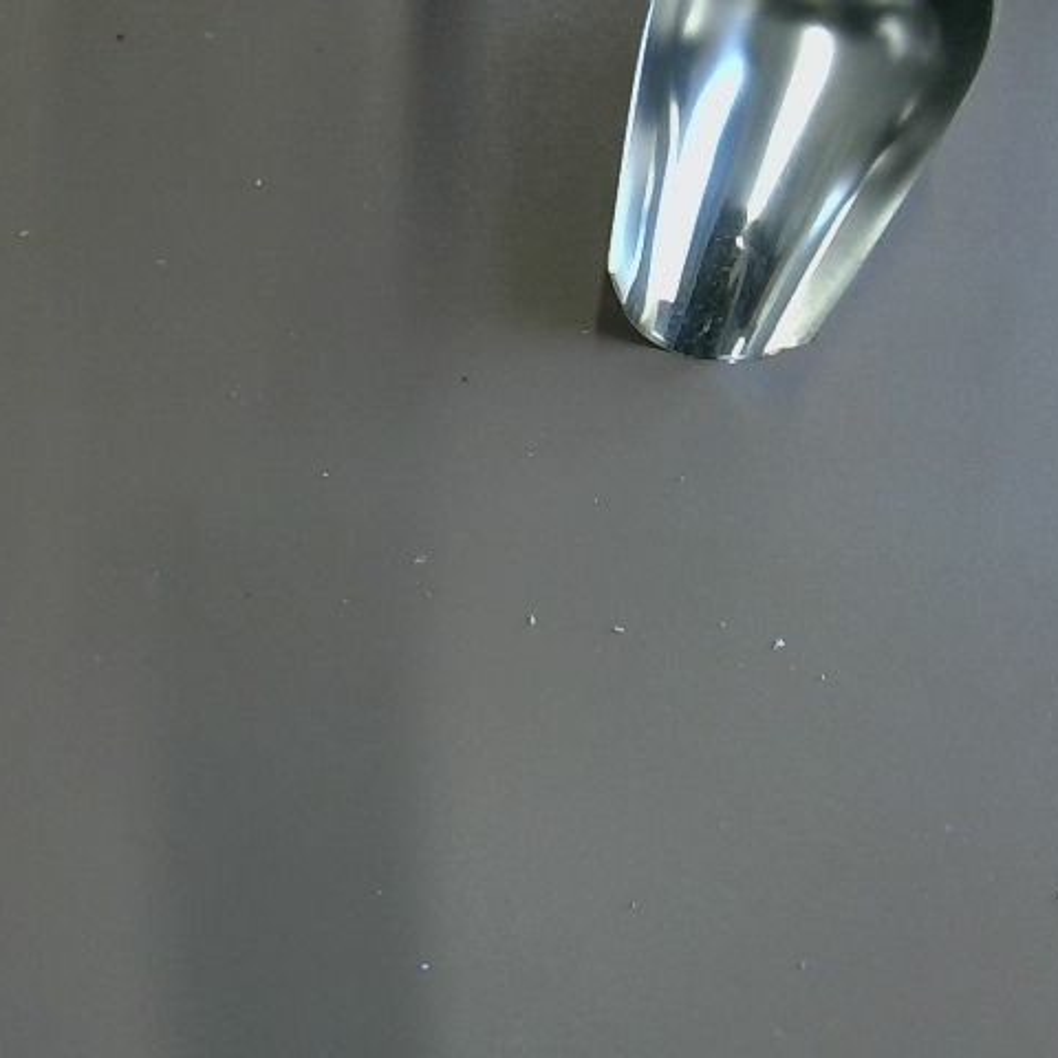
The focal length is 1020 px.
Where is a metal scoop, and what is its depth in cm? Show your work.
Pixel: (792, 155)
Edge pixels: (624, 145), (909, 189)
Apparent size = √((909 - 624)² + (189 - 145)²) = 288 px
Physical size ≈ 8.8 cm
Distance from the camera = focal length · physical size / apparent size = 1020 · 8.8 / 288 = 31.2 cm
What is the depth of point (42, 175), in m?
0.351
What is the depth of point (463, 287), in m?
0.341
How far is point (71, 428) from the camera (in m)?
0.351
